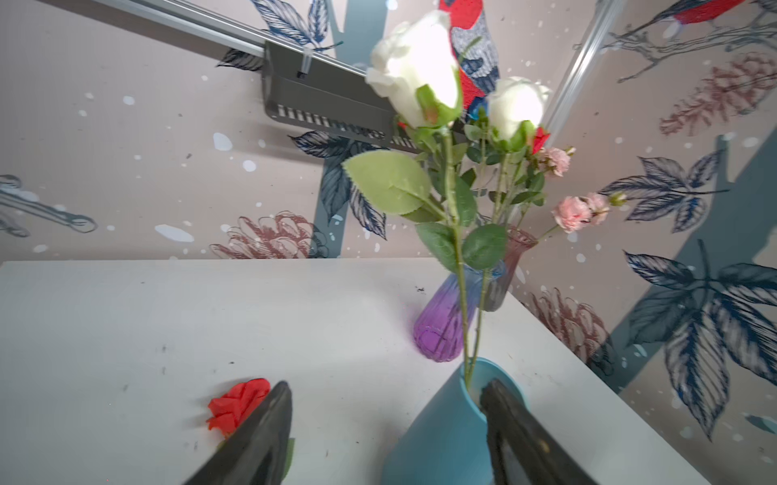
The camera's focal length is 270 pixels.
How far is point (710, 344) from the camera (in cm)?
55.2
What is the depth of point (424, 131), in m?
0.166
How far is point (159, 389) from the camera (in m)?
0.367
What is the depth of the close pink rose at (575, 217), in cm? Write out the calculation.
True span ≈ 6.8 cm
Edge pixels: (561, 201), (583, 226)
Span in the image = √((583 - 561)² + (226 - 201)²) = 33 px
Depth = focal length × true span / span in the image = 270 × 6.8 / 33 = 55.6 cm
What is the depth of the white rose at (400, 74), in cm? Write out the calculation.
True span ≈ 5.3 cm
Edge pixels: (366, 80), (457, 64)
Span in the image = √((457 - 366)² + (80 - 64)²) = 92 px
Depth = focal length × true span / span in the image = 270 × 5.3 / 92 = 15.6 cm
